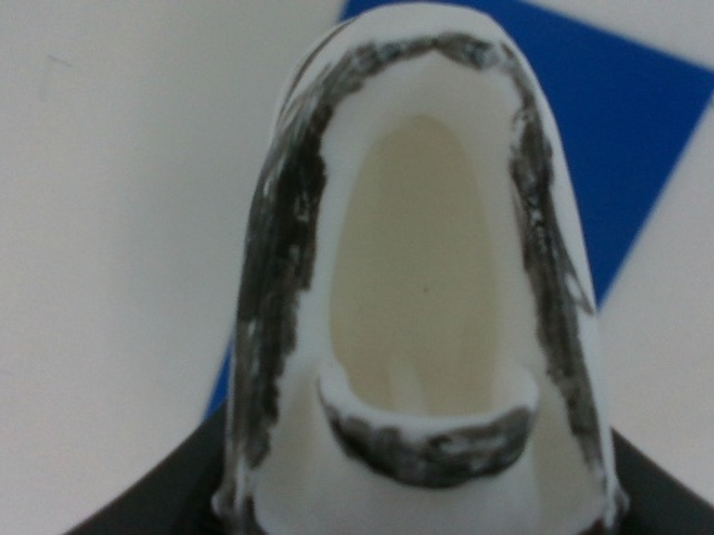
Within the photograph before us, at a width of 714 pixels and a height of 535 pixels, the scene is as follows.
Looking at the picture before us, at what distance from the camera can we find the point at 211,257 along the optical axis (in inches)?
8.55

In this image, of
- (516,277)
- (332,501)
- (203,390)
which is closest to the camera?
(332,501)

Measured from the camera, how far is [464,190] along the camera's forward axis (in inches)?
4.62

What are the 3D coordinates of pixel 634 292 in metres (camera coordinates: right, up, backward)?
(0.082, -0.007, -0.199)

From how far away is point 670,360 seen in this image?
0.664 feet

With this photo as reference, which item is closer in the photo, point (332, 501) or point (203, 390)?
point (332, 501)

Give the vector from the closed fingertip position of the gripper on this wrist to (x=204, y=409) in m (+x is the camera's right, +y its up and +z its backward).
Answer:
(-0.060, -0.017, -0.113)

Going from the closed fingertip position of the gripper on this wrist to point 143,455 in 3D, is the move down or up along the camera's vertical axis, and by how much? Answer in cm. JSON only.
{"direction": "down", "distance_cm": 3.5}

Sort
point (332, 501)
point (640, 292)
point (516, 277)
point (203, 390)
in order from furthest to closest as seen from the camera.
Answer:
1. point (203, 390)
2. point (640, 292)
3. point (516, 277)
4. point (332, 501)

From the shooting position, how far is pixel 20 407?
245 mm

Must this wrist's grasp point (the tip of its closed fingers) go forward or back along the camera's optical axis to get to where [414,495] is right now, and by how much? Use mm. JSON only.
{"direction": "back", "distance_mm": 42}

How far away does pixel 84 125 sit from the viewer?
0.217 metres

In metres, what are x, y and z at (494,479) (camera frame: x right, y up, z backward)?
(0.016, -0.024, -0.077)

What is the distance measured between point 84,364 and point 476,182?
0.172 meters

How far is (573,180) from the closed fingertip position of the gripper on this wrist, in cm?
10.8

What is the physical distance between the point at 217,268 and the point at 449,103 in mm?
122

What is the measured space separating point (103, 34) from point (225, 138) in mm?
49

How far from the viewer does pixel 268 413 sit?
3.32 inches

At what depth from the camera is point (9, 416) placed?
0.247m

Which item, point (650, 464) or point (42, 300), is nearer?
point (650, 464)

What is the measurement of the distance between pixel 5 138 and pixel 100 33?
1.94 inches

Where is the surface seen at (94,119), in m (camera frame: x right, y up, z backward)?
(-0.083, 0.047, -0.216)

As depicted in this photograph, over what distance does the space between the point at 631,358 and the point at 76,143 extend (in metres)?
0.187

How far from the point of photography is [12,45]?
0.707 ft

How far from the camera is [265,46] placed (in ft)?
0.655

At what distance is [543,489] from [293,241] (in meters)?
0.050
